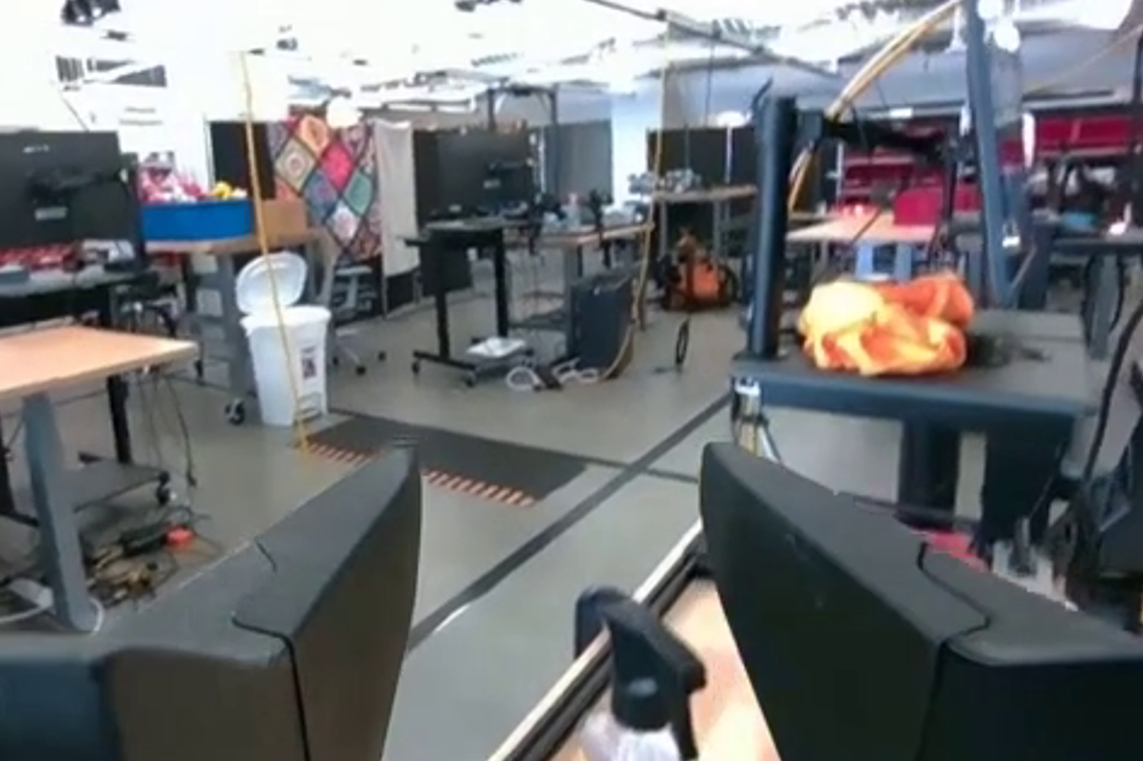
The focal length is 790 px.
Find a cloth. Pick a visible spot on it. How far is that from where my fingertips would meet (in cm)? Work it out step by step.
Where the fingertips would meet: pixel (565, 476), depth ~ 11.0 cm
Cloth: pixel (880, 329), depth ~ 110.3 cm
Forward = object depth - fingertip depth = 110.3 - 11.0 = 99.3 cm
Right of the fingertips ~ 53.9 cm
Down from the fingertips ~ -3.2 cm
Distance = sqrt(forward**2 + right**2 + down**2) = sqrt(99.3**2 + 53.9**2 + (-3.2)**2) = 113.0 cm
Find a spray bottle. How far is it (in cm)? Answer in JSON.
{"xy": [617, 733], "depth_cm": 41.3}
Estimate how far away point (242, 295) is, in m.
4.139
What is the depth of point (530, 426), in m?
4.093
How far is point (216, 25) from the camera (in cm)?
518.2
